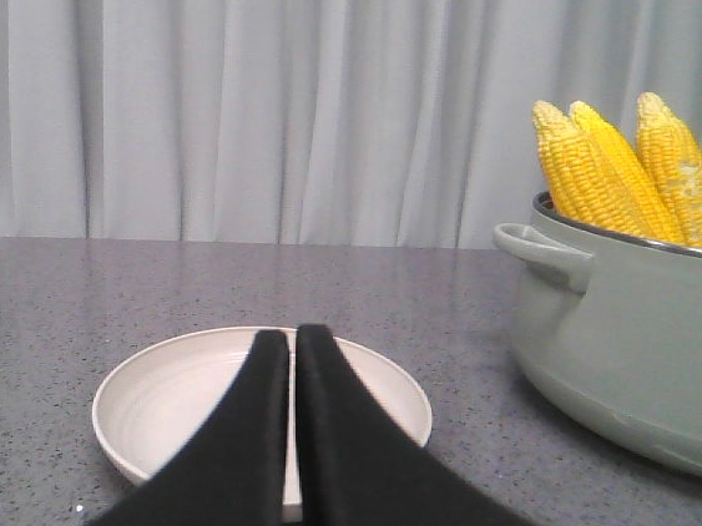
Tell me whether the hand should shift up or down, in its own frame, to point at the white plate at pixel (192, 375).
In the tool frame, pointing straight at the white plate at pixel (192, 375) requires the gripper to move down.
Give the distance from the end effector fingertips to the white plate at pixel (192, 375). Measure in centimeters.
Distance from the claw tips to the white plate at pixel (192, 375) is estimated at 31.9 cm.
